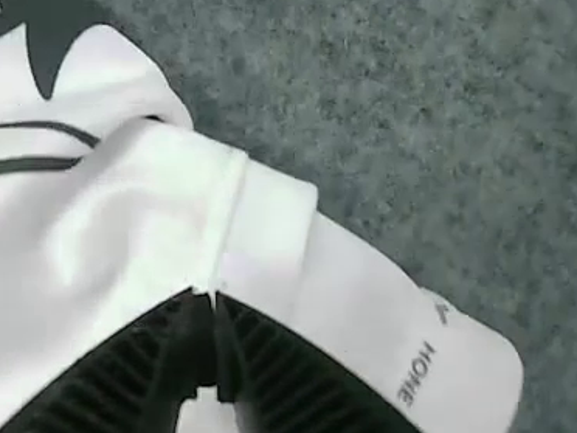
Estimate how far from the lens point x=489, y=258 is.

19.8 cm

Compute the norm of the vector from point x=292, y=382 to point x=489, y=258.

10.5 cm

Point x=418, y=72 is how far from the camera?

18.8 cm

how far apart point x=424, y=259 and point x=183, y=10

9.0 cm

Camera-to-point x=424, y=259 range?

19.3 cm

how far is point x=418, y=72 from point x=76, y=59 in real life

8.7 cm

How much farther off is point x=183, y=10 than point x=292, y=382?

6.1 cm

What distance separates point x=253, y=3 from the camera?

17.5 cm

